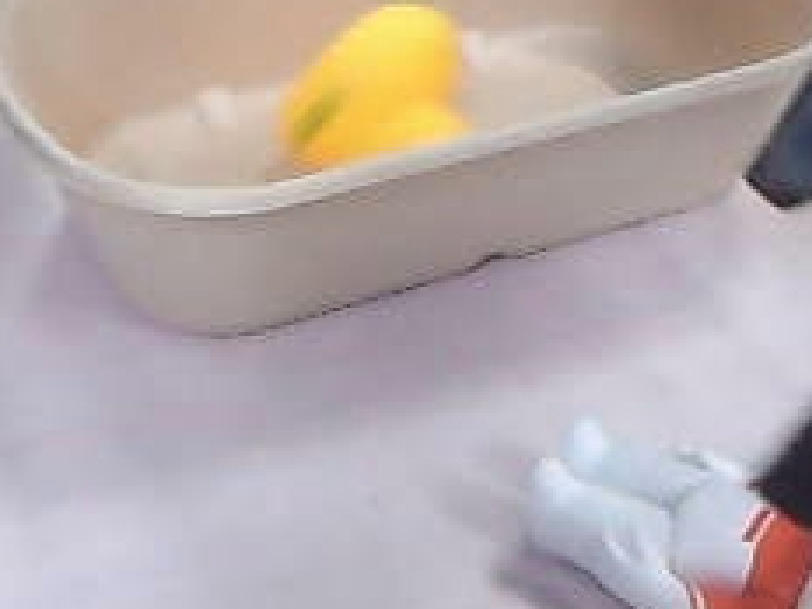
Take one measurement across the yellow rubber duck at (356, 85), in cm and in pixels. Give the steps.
Real size ≈ 4.1 cm
Endpoints: (284, 102), (461, 62)
Size in the image = sqrt((461 - 284)^2 + (102 - 62)^2) = 181 px
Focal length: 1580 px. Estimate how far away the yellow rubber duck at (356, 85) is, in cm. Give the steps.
Depth = focal length * real size / size in the image = 1580 * 4.1 / 181 = 35.8 cm
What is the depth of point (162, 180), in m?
0.362
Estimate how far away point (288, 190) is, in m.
0.286
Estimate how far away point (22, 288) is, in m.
0.330
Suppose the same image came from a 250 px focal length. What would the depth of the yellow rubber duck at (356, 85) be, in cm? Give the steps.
Depth = focal length * real size / size in the image = 250 * 4.1 / 181 = 5.7 cm
